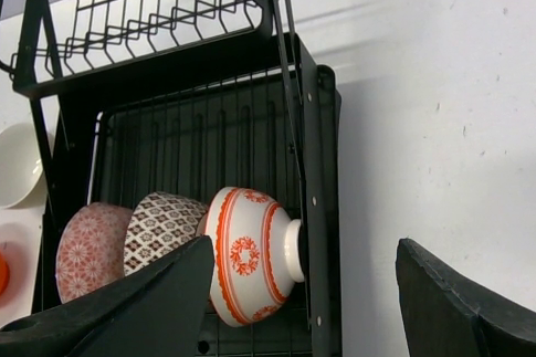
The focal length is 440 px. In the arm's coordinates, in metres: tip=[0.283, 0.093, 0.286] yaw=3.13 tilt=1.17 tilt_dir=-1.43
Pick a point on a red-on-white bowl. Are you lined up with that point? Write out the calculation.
Red-on-white bowl: pixel (253, 234)
Spot straight below the gripper: (418, 290)
Error right in the picture ≈ -0.095 m
Error up in the picture ≈ 0.034 m
Picture right, in the arm's axes = (cos(yaw), sin(yaw)) = (cos(3.13), sin(3.13)) = (-1.000, 0.012)
Picture up, in the arm's axes = (-sin(yaw), cos(yaw)) = (-0.012, -1.000)
Move = error right · picture right + error up · picture up = -0.095 · (-1.000, 0.012) + 0.034 · (-0.012, -1.000) = (0.095, -0.035) m
Target = tip + move = (0.283, 0.093) + (0.095, -0.035) = (0.378, 0.058) m
Distance to move = √(0.095² + (-0.035)²) = 0.101 m
Lined up (within 0.02 m)? 0.101 ≥ 0.02, so no
